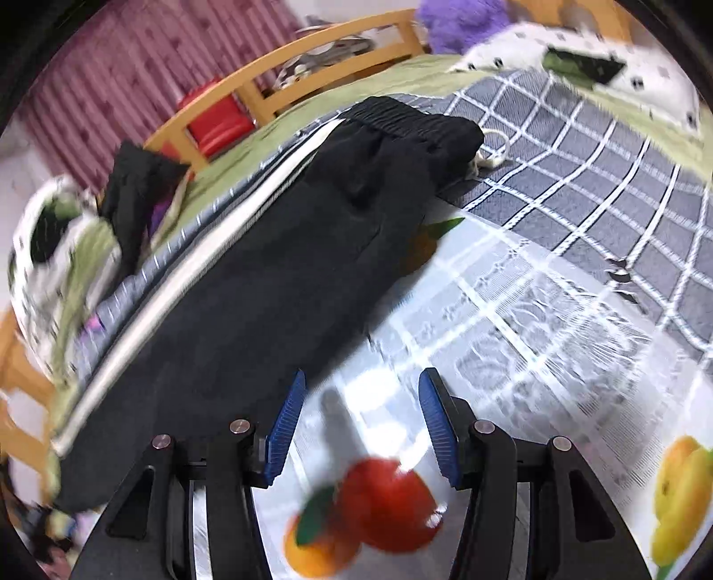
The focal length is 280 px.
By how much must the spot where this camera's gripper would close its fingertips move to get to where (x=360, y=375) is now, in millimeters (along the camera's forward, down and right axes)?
(4, -1, -2)

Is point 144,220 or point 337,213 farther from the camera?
point 144,220

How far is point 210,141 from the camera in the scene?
1299 millimetres

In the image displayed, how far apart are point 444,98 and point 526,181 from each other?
0.151 m

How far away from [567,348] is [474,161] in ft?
0.539

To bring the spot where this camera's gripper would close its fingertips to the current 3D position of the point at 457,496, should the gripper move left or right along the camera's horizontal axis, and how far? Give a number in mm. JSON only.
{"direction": "right", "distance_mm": 36}

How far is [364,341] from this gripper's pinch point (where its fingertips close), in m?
0.022

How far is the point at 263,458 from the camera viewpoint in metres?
0.063

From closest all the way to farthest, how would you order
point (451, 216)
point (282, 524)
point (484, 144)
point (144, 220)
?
point (282, 524) → point (451, 216) → point (484, 144) → point (144, 220)

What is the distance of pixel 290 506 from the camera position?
10.4 cm

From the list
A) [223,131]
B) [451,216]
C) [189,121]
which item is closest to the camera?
[451,216]

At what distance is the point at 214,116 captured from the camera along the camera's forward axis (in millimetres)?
1365

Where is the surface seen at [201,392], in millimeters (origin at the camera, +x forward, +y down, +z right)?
(149, 57, -104)

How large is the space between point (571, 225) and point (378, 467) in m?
0.173

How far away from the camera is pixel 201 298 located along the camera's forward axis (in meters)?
0.187

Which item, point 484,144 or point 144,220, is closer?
point 484,144

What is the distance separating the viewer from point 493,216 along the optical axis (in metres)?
0.157

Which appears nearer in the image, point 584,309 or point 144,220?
point 584,309

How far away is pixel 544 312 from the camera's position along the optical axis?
11.0 centimetres

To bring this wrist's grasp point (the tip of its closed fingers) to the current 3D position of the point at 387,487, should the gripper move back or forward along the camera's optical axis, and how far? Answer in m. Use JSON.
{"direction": "back", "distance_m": 0.033}

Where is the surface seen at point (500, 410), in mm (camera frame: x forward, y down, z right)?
(96, 44, 57)

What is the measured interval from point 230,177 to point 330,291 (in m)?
0.540

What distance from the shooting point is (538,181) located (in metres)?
0.161

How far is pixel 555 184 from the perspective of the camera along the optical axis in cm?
15.3

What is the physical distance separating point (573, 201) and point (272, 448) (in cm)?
21.6

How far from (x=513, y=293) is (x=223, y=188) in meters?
0.567

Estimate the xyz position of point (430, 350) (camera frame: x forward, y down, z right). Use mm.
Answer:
(126, 22, 32)
